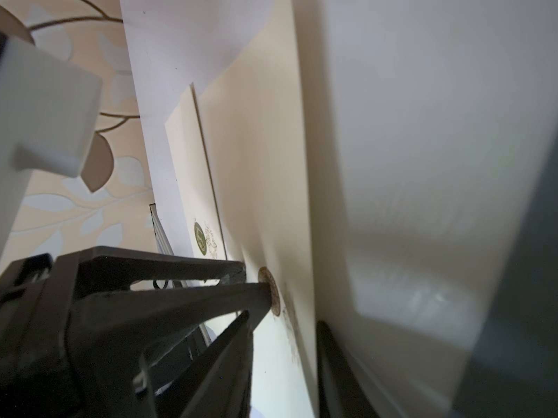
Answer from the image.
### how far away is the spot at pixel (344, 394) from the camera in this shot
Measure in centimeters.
about 6.4 centimeters

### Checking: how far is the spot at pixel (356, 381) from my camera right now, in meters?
about 0.069 meters

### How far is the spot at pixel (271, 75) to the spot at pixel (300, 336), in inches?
about 4.2 inches

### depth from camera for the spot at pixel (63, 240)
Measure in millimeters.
about 482 millimeters

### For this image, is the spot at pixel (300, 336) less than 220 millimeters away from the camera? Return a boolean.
true

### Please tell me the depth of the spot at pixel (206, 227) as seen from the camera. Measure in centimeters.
about 20.7 centimeters

